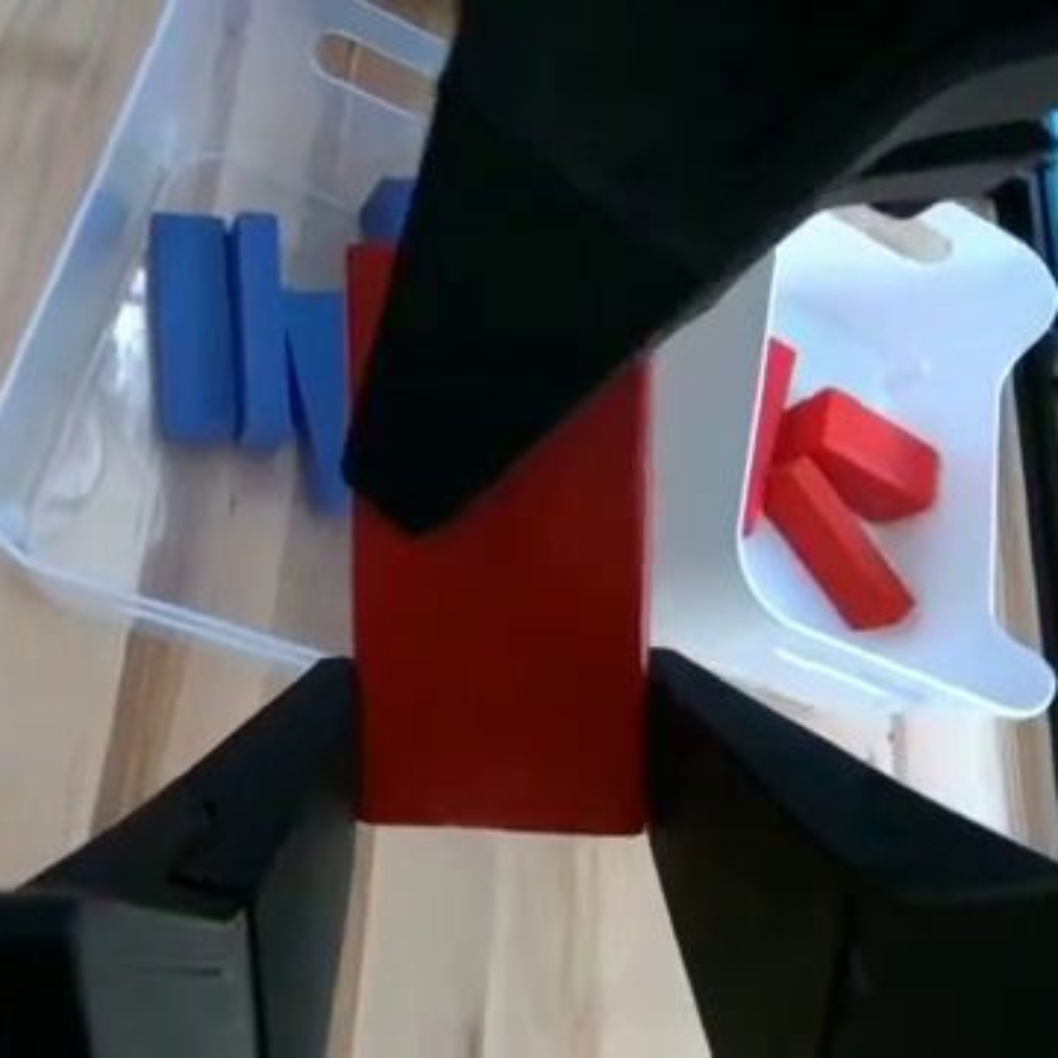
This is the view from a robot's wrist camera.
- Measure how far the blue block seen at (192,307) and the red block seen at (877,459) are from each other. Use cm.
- Roughly 27.6 cm in a straight line.
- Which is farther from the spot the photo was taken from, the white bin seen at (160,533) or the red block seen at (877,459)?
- The red block lies farther out.
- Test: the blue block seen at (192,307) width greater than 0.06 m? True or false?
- False.
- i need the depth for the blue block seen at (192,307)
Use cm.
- I'd estimate 30.9 cm.
